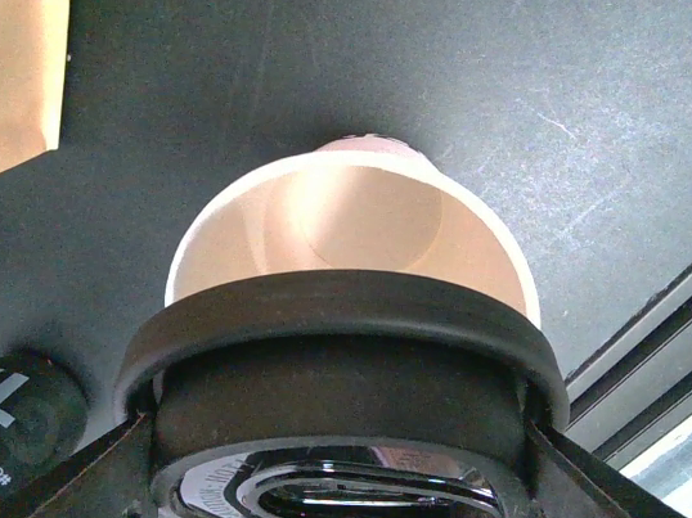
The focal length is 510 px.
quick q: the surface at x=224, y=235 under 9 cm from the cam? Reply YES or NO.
NO
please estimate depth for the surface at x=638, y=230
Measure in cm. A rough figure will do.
21 cm
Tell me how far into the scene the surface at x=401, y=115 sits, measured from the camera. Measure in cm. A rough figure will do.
20 cm
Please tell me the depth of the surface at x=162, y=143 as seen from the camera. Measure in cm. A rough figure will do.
22 cm
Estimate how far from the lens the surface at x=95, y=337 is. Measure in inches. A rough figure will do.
10 in
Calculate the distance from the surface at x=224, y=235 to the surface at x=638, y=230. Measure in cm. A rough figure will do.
18 cm
